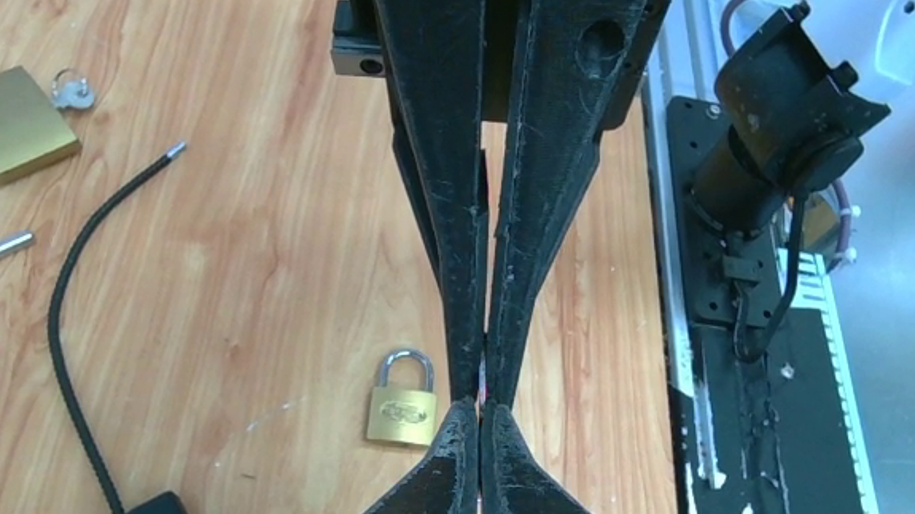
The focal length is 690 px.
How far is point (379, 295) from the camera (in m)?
0.419
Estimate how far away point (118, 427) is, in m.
0.353
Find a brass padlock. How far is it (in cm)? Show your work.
Location: (403, 411)
Edge pixels: (373, 392), (436, 400)
Apparent size = √((436 - 373)² + (400 - 392)²) = 64 px
Real size ≈ 3.6 cm
Depth = focal length × real size / apparent size = 690 × 3.6 / 64 = 38.8 cm
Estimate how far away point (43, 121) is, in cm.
40.2
